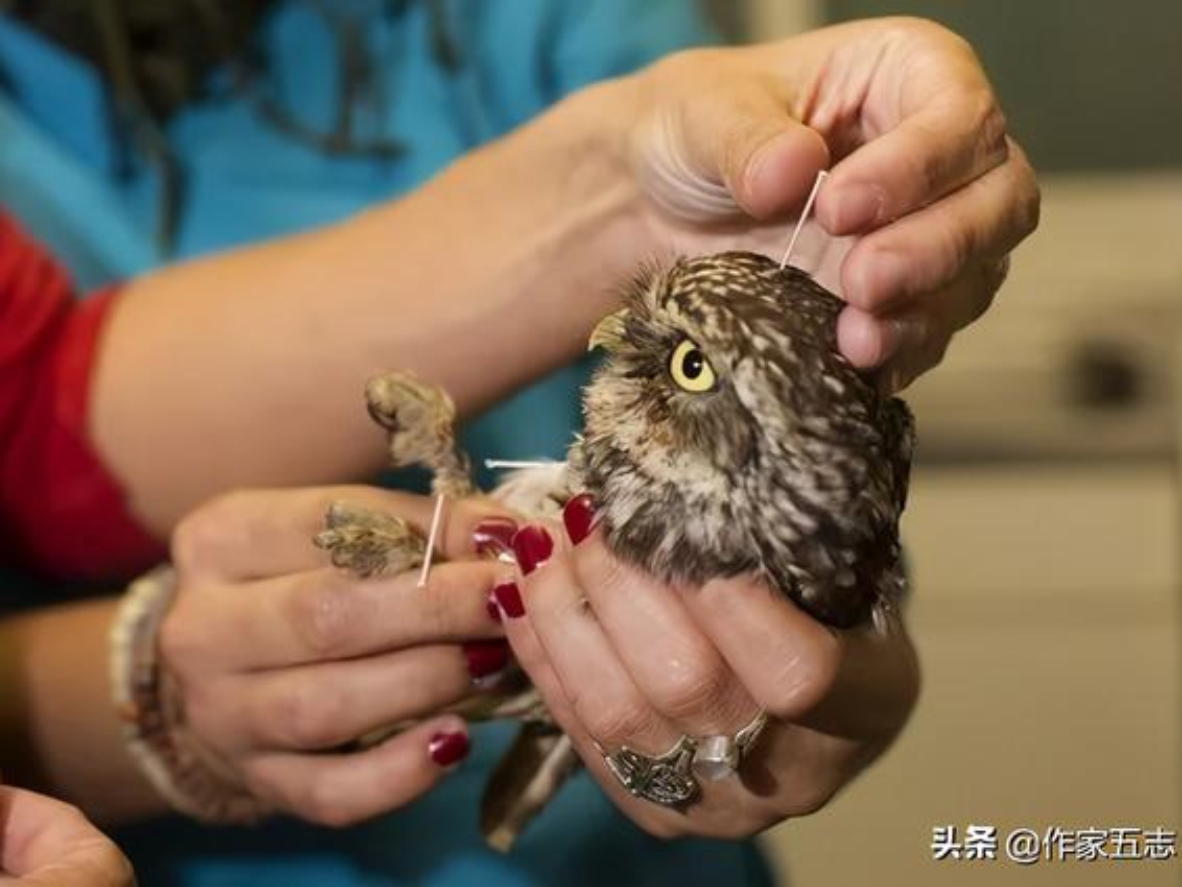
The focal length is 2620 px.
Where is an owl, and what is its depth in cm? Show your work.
Location: (690, 466)
Endpoints: (335, 562), (873, 387)
Apparent size = √((873 - 335)² + (562 - 387)²) = 566 px
True size ≈ 13.8 cm
Distance = focal length · true size / apparent size = 2620 · 13.8 / 566 = 63.9 cm
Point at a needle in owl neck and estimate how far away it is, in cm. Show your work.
Location: (802, 218)
Endpoints: (782, 270), (823, 170)
Apparent size = √((823 - 782)² + (270 - 170)²) = 108 px
True size ≈ 2.6 cm
Distance = focal length · true size / apparent size = 2620 · 2.6 / 108 = 63.1 cm
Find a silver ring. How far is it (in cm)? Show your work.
Location: (656, 773)
Endpoints: (608, 766), (696, 779)
Apparent size = √((696 - 608)² + (779 - 766)²) = 89 px
True size ≈ 2.3 cm
Distance = focal length · true size / apparent size = 2620 · 2.3 / 89 = 67.7 cm
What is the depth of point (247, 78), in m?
0.962
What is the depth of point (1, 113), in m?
0.938
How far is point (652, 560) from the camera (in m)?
0.653
